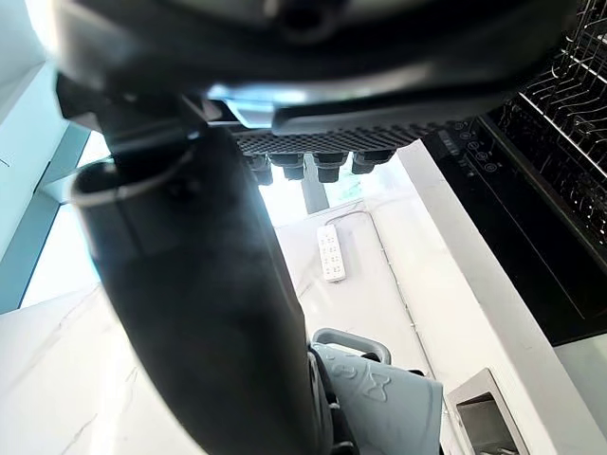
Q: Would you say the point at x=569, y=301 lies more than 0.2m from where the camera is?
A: yes
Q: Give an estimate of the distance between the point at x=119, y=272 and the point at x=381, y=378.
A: Around 0.143m, point to point.
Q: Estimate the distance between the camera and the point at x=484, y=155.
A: Roughly 0.406m from the viewpoint.
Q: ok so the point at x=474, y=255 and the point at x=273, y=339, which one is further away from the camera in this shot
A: That would be the point at x=474, y=255.
